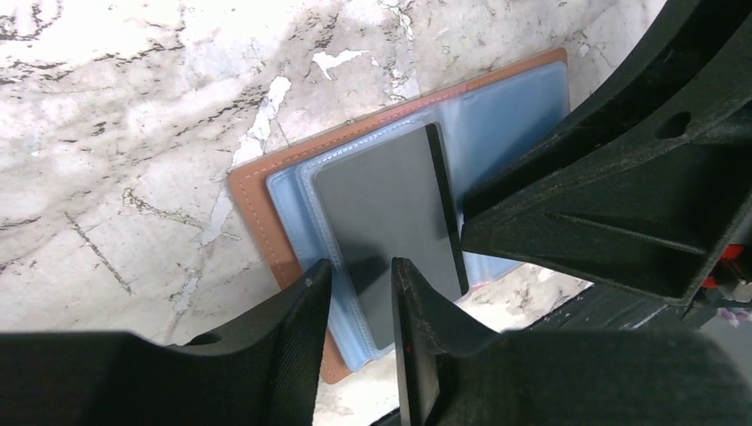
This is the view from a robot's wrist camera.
If the tan-brown stitched leather card holder @ (x=251, y=209) were shoved to the left across the picture, would it head toward the middle or the edge?
[A] the edge
[B] the middle
A
Suppose the image is mirrored so that its top and bottom trade places. Is the tan-brown stitched leather card holder @ (x=251, y=209) then on the left or right side?
[A] right
[B] left
B
